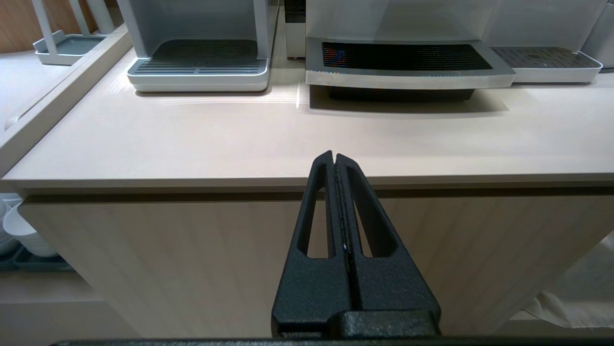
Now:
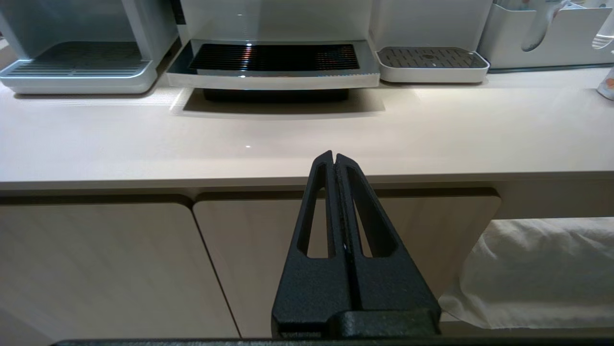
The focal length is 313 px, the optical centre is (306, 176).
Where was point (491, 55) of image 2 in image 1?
[598, 54]
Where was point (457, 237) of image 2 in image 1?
[584, 236]
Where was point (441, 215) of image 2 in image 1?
[579, 214]
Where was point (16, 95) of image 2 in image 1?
[137, 92]
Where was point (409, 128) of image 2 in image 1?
[542, 127]
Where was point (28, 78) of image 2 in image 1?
[155, 76]
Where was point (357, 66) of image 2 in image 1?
[488, 66]
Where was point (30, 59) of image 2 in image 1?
[149, 57]
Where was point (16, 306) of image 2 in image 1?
[123, 302]
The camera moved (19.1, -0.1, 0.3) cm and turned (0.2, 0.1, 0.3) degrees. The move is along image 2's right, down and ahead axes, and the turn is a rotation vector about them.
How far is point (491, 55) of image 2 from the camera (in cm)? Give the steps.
Match in image 1: (598, 54)
Lens distortion: small
Without the rotation = (598, 54) rotated by (-0.2, -0.1, -0.3) degrees = (596, 54)
Parallax in x = 596 - 491 = 105 px
Pixels from centre = 596 - 306 = 290 px
Depth = (focal length * move right - pixels from centre * move ahead) / parallax = (313 * 19.1 - 290 * 0.3) / 105 = (5978.3 - 87) / 105 = 5891.3 / 105 = 56.1 cm
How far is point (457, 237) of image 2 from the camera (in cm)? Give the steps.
Match in image 1: (584, 236)
Lens distortion: small
Without the rotation = (584, 236) rotated by (-0.2, -0.1, -0.3) degrees = (584, 236)
Parallax in x = 584 - 457 = 127 px
Pixels from centre = 584 - 306 = 278 px
Depth = (focal length * move right - pixels from centre * move ahead) / parallax = (313 * 19.1 - 278 * 0.3) / 127 = (5978.3 - 83.4) / 127 = 5894.9 / 127 = 46.4 cm
